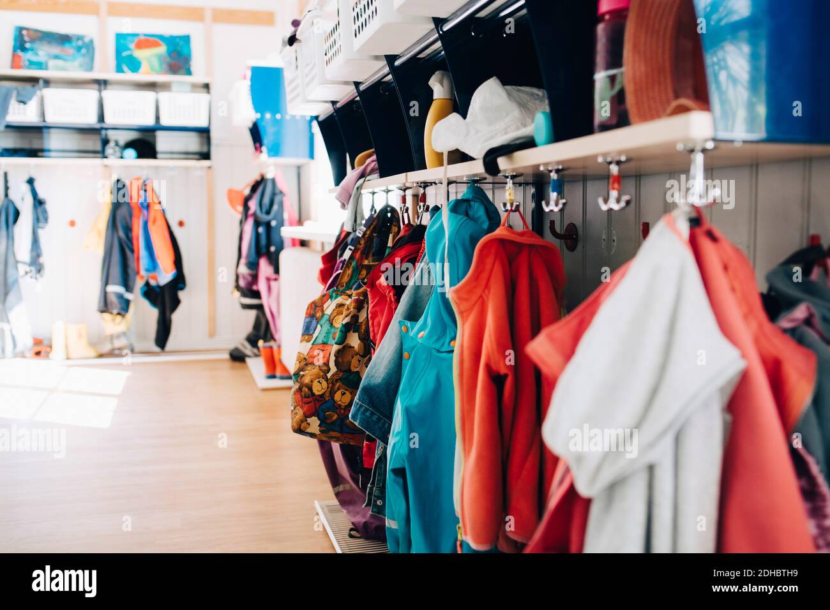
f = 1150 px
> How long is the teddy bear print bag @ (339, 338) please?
1.3 ft
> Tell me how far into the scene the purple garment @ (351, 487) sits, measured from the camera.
6.9 ft
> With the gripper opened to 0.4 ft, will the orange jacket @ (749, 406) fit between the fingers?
no
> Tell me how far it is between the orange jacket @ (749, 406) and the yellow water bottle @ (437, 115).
2.3 ft
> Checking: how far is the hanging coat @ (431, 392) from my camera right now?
4.9 ft
